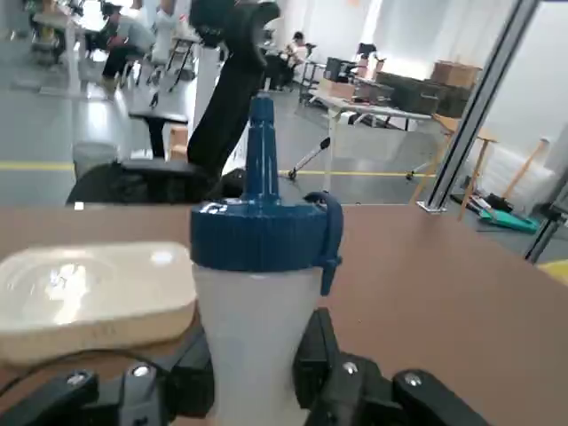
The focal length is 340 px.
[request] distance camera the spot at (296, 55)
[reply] The depth is 5.856 m.
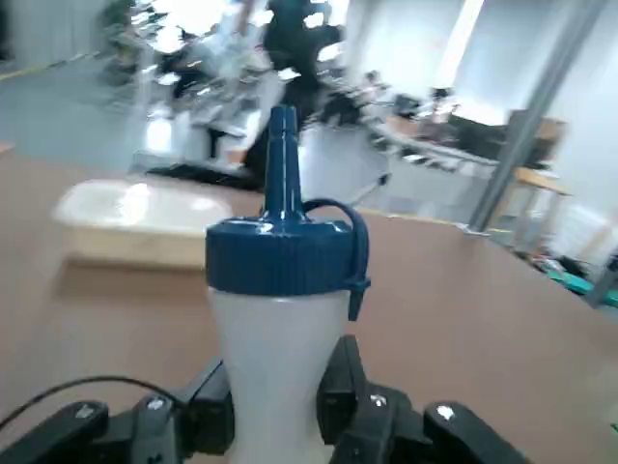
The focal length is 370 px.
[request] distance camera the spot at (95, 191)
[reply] The depth is 0.476 m.
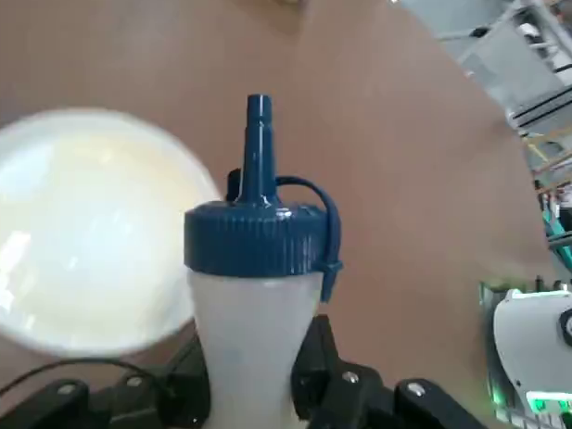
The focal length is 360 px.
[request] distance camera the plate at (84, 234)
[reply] The depth is 0.263 m.
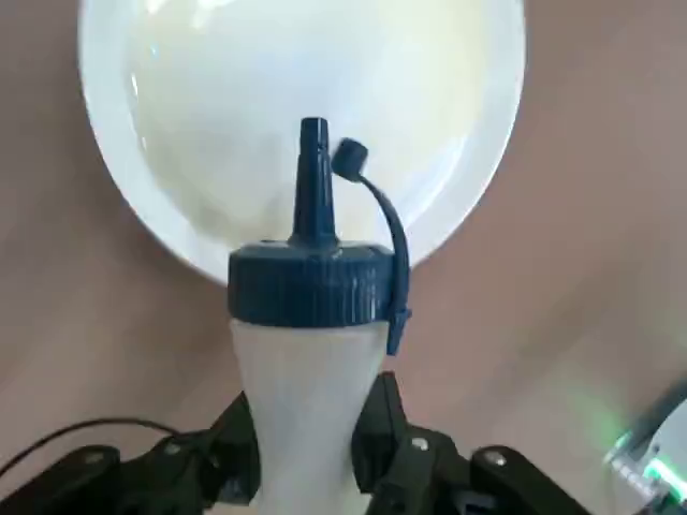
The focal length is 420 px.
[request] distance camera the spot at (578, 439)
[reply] The depth is 0.445 m.
